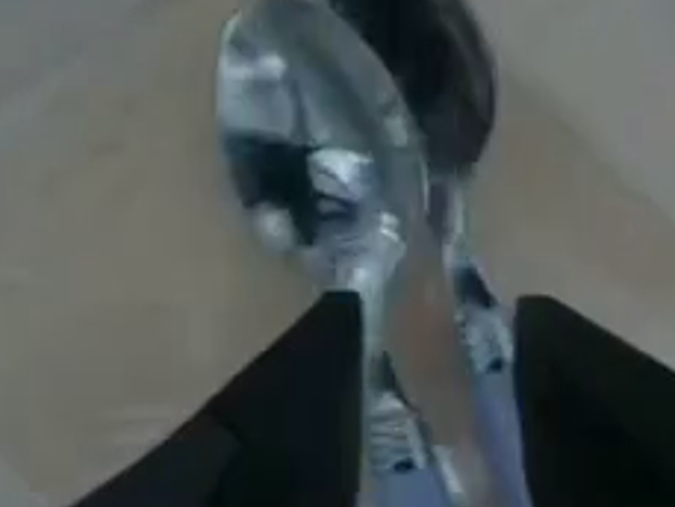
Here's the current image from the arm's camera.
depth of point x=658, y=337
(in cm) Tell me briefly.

About 16.7cm from the camera.

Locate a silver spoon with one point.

x=313, y=160

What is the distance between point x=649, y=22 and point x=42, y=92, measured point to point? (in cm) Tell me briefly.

10.7cm or so.

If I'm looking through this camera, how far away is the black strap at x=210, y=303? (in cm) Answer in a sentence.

I can't see the black strap here.

